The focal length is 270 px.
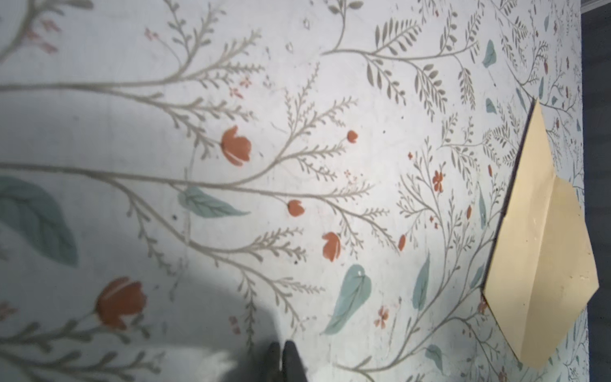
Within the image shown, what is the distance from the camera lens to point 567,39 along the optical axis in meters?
0.423

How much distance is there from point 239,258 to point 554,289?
34.9cm

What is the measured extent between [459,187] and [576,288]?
21.8 cm

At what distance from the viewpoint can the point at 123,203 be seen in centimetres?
6.8

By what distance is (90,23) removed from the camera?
0.215ft

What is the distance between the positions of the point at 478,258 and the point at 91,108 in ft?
0.795

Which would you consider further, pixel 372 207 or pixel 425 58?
pixel 425 58

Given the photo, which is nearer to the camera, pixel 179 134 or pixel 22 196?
pixel 22 196

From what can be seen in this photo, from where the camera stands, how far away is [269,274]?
9.6 centimetres

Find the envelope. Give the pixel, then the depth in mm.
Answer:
(540, 262), 310 mm

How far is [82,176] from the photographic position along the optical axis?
6.2 centimetres

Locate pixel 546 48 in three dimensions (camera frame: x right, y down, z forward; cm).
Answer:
(27.7, -15.4, 35.2)

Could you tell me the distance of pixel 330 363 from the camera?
0.113 meters

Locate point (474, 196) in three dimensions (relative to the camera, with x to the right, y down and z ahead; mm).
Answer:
(122, 4, 212)

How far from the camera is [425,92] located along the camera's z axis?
17.2 centimetres

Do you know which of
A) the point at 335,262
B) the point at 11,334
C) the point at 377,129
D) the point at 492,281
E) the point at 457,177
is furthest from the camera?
the point at 492,281

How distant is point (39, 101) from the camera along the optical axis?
0.058 metres

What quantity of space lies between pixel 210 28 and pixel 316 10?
0.164 ft
